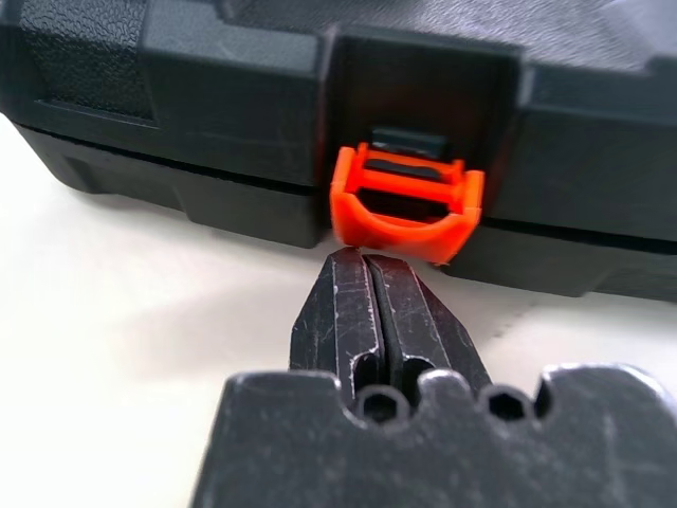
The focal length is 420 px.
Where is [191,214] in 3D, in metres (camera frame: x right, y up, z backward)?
(-0.042, 0.010, -0.121)

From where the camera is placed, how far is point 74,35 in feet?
0.262

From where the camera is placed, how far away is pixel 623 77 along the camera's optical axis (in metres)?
0.070

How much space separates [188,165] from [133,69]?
0.025 meters

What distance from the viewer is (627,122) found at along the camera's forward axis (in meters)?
0.069

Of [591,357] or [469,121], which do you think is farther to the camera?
[591,357]

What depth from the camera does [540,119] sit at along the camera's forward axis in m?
0.071

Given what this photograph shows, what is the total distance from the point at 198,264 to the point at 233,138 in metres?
0.045

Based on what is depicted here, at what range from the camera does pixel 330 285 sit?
7.5cm

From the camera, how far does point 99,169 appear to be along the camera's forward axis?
115mm

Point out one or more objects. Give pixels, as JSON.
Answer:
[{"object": "small glossy orange latch", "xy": [406, 202]}]

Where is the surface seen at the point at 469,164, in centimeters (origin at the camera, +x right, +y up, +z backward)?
(2.7, 1.8, -8.7)

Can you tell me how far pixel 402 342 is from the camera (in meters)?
0.062

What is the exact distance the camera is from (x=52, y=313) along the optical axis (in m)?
0.109

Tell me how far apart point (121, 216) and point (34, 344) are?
43mm

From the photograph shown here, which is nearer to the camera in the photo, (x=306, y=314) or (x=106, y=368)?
(x=306, y=314)

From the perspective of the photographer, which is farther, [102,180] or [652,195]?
[102,180]

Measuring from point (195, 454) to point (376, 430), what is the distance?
0.202 feet
